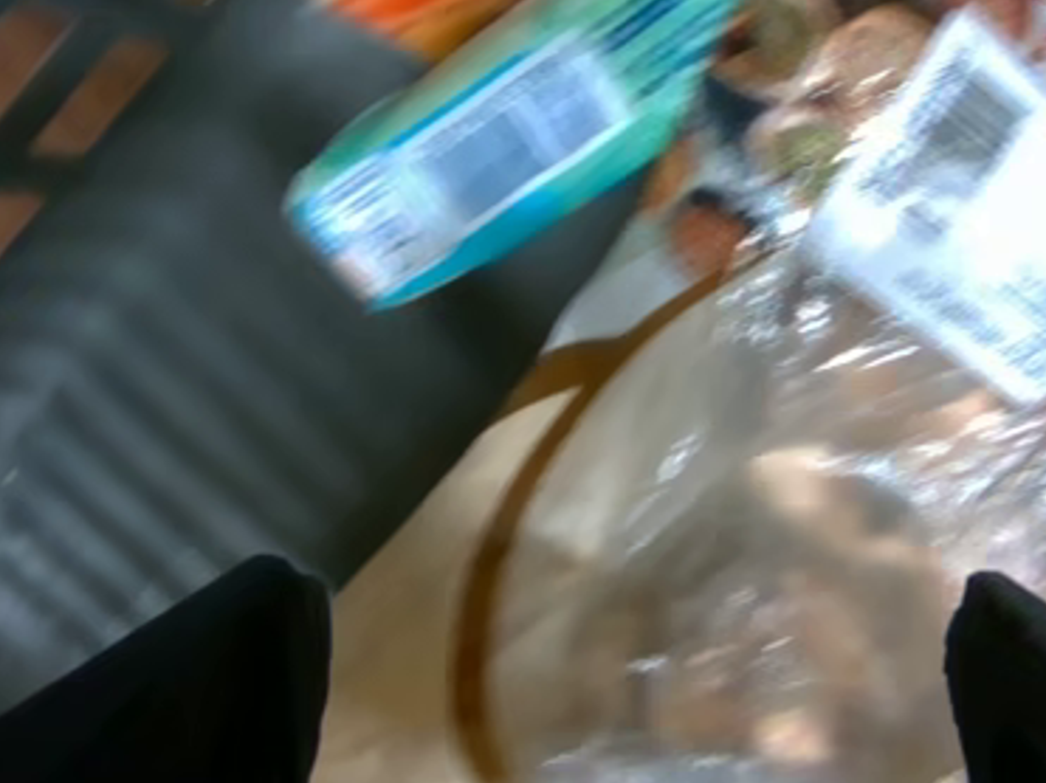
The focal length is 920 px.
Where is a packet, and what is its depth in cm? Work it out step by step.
Pixel: (542, 116)
Endpoints: (488, 31), (605, 186)
Size in pixels = sqrt((605 - 488)^2 + (186 - 31)^2) = 194 px
True size ≈ 2.8 cm
Depth = focal length * true size / size in pixels = 920 * 2.8 / 194 = 13.3 cm
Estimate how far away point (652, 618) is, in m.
0.135
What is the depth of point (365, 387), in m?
0.193
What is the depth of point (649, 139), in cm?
13.6
